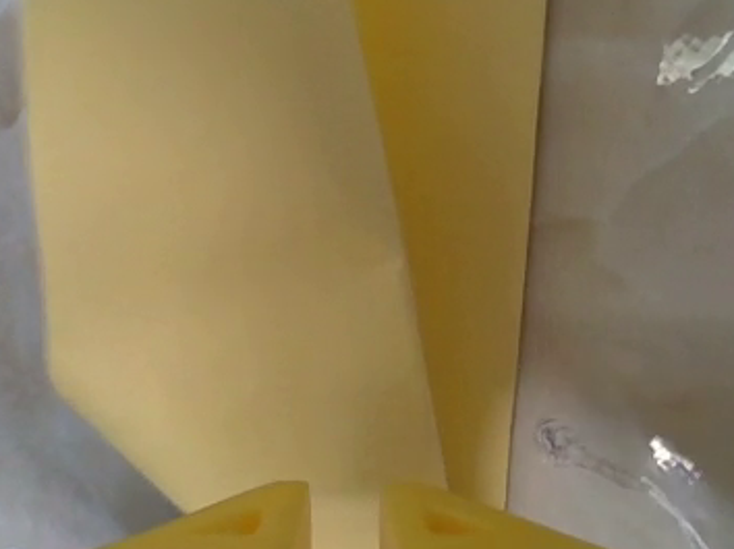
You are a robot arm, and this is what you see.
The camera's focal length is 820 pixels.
Input: How far off is the point at (502, 500) from the point at (469, 259) in centimetres? Leave out the unit.
Output: 3.5
Input: I need to know: is the point at (589, 516) nearer the camera than the point at (57, 454) is?
Output: Yes
Input: The point at (631, 210) or the point at (65, 475): which one is nearer the camera?
Output: point at (631, 210)
Input: distance from the point at (57, 454) to the point at (65, 475) in centimetres? Leave out the unit.
Output: 0.6
Input: Estimate how far from the lens the point at (502, 500) is. [centimetres] Leave out the unit.
Output: 11.9
